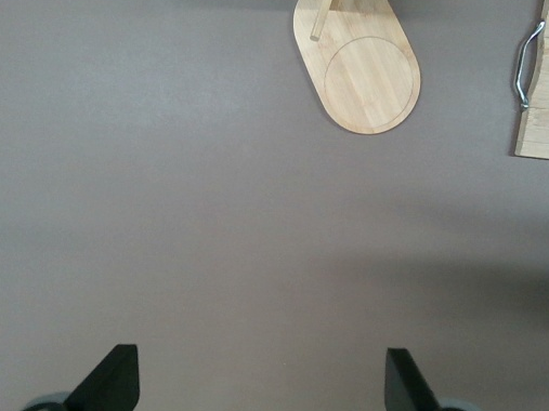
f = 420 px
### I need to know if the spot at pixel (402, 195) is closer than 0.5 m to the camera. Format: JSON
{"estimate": false}

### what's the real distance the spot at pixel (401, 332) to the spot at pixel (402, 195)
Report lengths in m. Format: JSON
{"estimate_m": 0.210}

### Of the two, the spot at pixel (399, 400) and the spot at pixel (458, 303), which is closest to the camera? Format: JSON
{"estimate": "spot at pixel (399, 400)"}

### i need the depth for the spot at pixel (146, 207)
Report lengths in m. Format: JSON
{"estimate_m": 0.621}

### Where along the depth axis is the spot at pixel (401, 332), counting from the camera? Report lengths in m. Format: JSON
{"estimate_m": 0.625}

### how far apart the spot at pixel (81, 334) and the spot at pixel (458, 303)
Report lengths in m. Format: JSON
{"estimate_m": 0.581}

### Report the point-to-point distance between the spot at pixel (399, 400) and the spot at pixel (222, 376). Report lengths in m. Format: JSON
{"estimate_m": 0.578}

